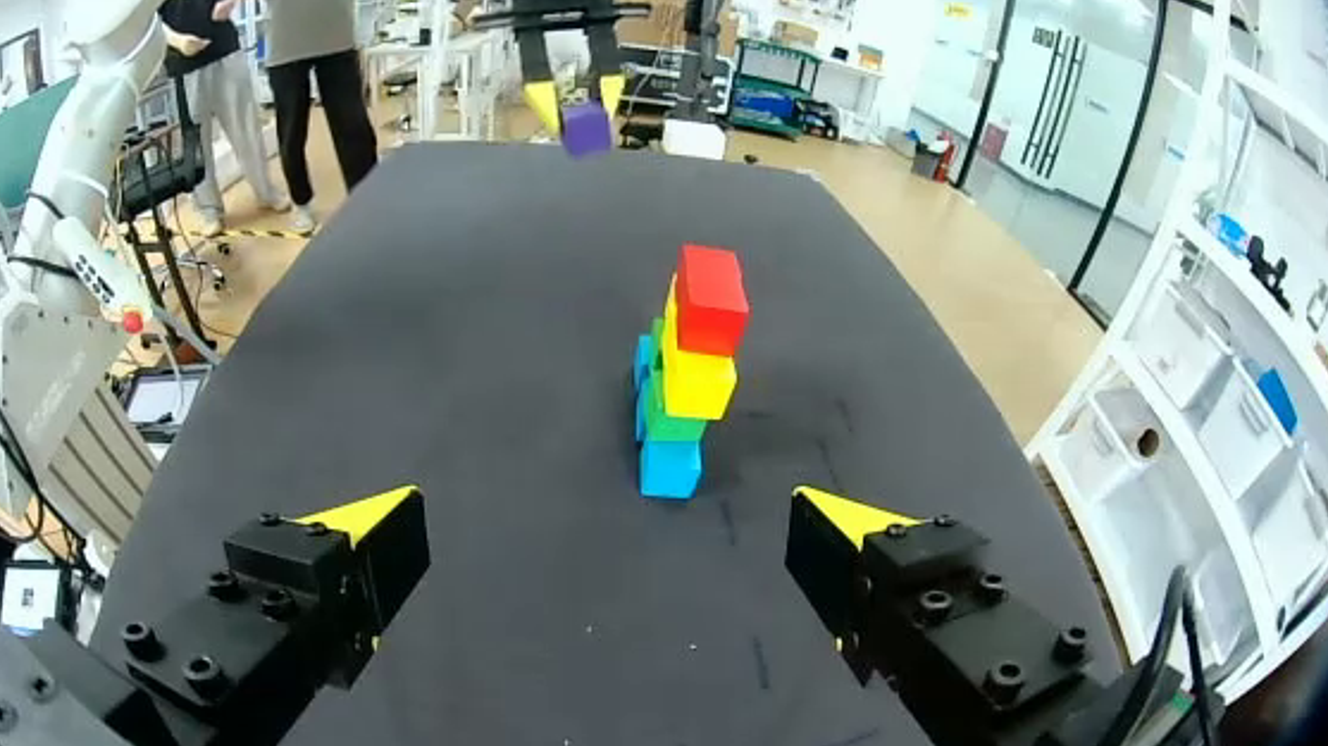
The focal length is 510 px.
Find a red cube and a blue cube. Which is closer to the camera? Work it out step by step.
Red cube: at (709, 294), depth ≈ 24.8 cm
Blue cube: at (671, 465), depth ≈ 27.5 cm
Compare the depths: 24.8 < 27.5
Closer to the camera: red cube
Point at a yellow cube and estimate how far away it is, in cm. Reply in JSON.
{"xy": [697, 382], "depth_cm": 24.8}
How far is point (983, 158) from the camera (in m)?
3.551
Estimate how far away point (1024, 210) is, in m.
3.128
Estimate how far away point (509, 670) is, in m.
0.192
